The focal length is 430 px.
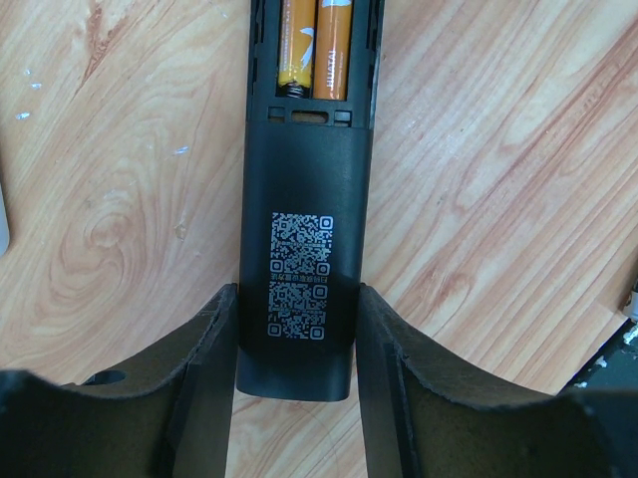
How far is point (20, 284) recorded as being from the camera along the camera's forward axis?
0.150 meters

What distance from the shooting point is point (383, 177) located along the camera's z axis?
0.146 metres

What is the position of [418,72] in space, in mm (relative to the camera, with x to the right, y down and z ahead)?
(32, -54, 140)

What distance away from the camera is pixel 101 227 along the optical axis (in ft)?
0.482

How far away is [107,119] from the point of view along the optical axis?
14.1 cm

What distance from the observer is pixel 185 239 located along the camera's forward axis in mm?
148

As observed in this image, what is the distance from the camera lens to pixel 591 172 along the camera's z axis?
146 millimetres

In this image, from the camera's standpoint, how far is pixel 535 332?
0.156 metres

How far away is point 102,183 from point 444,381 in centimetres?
12.6

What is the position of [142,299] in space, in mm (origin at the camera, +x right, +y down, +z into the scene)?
(-64, 22, 152)

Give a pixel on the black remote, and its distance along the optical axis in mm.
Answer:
[306,179], 130 mm

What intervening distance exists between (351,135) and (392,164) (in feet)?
0.075

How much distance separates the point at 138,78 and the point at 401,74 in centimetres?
8.6

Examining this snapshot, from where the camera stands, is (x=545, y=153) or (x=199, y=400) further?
(x=545, y=153)

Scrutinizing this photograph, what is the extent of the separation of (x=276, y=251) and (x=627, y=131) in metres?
0.122

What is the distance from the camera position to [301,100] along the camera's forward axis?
126 millimetres

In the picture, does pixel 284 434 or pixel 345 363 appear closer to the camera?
pixel 345 363
